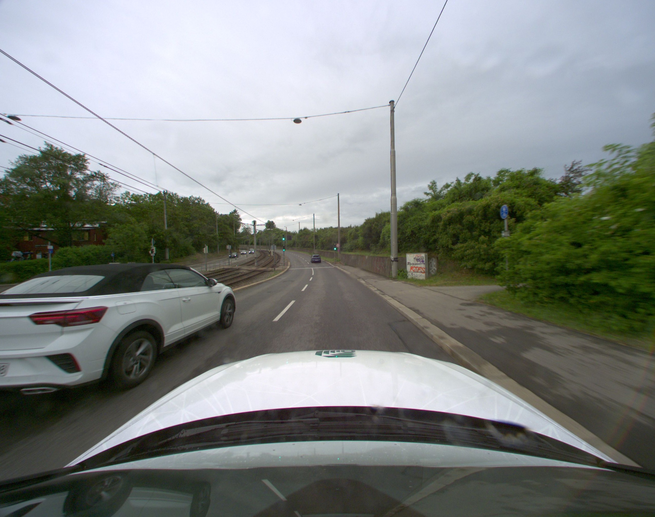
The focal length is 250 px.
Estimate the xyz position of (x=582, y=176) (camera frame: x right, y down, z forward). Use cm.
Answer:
(488, -155, 478)

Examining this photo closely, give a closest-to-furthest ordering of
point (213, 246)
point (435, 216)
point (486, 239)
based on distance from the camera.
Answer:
point (486, 239) < point (435, 216) < point (213, 246)

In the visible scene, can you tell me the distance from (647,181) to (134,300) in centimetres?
799

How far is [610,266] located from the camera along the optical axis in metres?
4.53

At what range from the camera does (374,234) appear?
2615 centimetres

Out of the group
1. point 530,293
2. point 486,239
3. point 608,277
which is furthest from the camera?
point 486,239

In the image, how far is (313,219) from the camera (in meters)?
72.2

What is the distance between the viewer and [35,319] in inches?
83.2

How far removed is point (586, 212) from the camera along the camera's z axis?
5414mm

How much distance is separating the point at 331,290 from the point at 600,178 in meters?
9.08

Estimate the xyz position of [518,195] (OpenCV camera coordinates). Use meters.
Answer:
(9.15, -3.01, 12.00)

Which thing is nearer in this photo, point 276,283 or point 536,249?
point 536,249

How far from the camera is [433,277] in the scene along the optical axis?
13.7 meters

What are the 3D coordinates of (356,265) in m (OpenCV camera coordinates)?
(2.93, 1.04, 29.72)

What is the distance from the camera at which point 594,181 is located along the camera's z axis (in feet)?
18.4

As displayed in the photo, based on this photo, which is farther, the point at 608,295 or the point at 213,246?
the point at 213,246

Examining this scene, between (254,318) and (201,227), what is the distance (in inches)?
2116

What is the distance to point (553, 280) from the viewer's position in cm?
577

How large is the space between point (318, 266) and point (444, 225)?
22154mm

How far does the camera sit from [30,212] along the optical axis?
101ft

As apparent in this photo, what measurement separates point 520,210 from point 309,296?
34.3 ft

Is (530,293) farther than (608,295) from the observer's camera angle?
Yes

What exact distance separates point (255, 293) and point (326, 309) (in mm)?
5580
